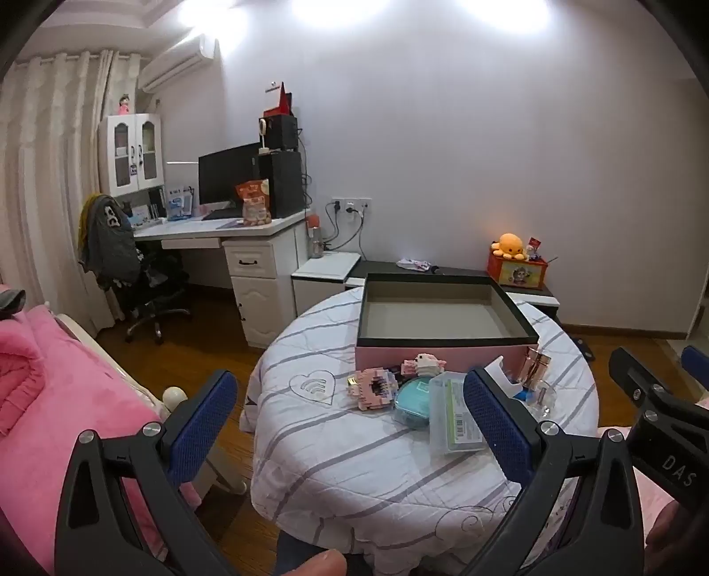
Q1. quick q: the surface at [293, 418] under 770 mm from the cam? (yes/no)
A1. Yes.

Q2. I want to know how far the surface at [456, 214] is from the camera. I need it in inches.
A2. 57.4 in.

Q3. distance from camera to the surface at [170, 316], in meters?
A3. 1.873 m.

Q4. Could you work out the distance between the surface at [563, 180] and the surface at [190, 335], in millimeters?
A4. 2631 mm.

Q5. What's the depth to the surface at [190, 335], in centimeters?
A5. 165.5 cm.

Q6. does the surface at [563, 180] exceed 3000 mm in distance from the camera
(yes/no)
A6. No.

